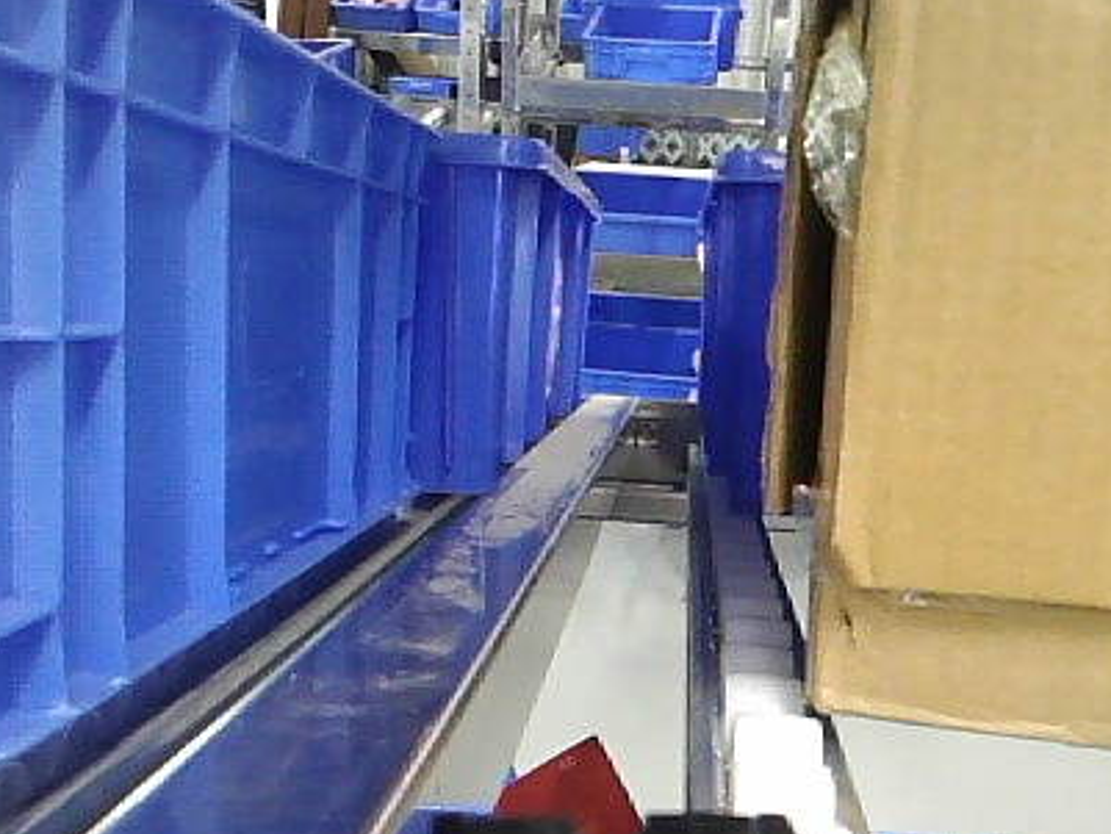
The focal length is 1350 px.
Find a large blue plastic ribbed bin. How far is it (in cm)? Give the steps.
Position in the image: (738, 225)
Endpoints: (725, 476), (746, 150)
Apparent size = sqrt((746 - 725)^2 + (476 - 150)^2) = 327 px
Physical size ≈ 16.1 cm
Depth = focal length * physical size / apparent size = 1350 * 16.1 / 327 = 66.5 cm
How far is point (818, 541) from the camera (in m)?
0.336
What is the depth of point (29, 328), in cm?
25.9
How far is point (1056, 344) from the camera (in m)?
0.309
